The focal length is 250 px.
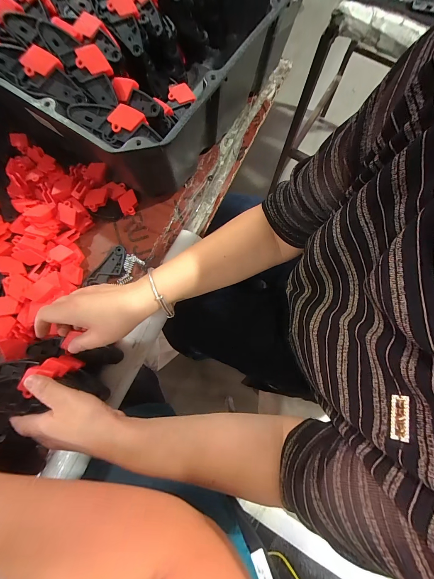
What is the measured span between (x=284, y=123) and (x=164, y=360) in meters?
1.313

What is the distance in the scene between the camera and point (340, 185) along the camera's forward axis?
22.2cm

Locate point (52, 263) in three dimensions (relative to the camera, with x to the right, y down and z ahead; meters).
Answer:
(-0.252, -0.040, 0.379)

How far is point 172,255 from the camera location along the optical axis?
399 mm

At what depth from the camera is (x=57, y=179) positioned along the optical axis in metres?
0.394

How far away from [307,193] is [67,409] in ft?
1.084

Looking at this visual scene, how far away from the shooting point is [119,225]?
0.413 m

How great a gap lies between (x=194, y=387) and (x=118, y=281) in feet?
2.552

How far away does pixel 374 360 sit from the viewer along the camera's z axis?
18.8 cm

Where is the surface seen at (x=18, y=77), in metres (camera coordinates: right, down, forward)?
(-0.240, -0.257, 0.300)

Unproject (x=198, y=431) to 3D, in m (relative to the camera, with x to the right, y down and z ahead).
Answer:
(-0.020, 0.154, 0.269)

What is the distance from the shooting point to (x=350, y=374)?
0.200 meters

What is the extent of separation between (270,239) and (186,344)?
1.099ft

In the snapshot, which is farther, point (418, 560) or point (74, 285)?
point (74, 285)

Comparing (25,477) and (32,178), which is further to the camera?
(32,178)

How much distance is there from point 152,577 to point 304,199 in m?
0.330

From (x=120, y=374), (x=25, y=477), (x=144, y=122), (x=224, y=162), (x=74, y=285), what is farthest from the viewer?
(x=224, y=162)

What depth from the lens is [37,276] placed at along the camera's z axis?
363 millimetres

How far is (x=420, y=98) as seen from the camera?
160mm

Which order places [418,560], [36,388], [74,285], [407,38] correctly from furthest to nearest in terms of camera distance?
1. [407,38]
2. [74,285]
3. [36,388]
4. [418,560]

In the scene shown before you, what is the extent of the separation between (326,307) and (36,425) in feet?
1.073

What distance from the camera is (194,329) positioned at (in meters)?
0.551

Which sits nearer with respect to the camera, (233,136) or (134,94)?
(134,94)
